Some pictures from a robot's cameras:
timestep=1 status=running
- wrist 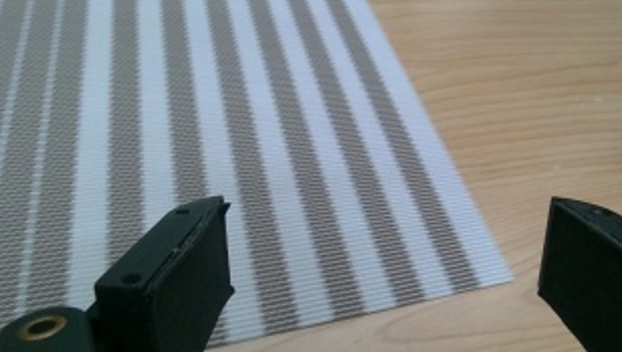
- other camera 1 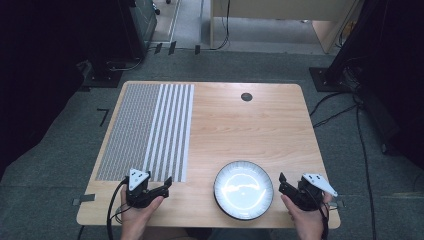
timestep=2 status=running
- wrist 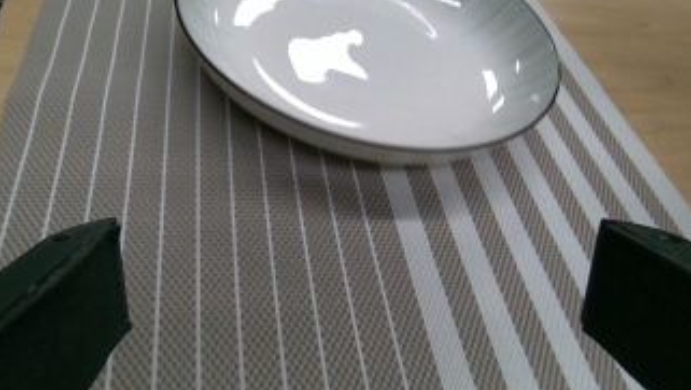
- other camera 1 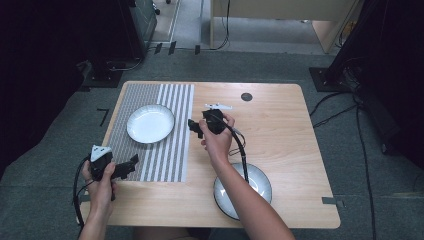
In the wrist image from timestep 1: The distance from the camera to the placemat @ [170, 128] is 18.5 cm.
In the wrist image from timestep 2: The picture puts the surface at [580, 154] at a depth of 23.9 cm.
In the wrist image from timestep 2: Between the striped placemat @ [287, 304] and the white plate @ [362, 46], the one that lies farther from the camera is the white plate.
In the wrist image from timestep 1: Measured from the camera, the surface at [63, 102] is 18.8 cm away.
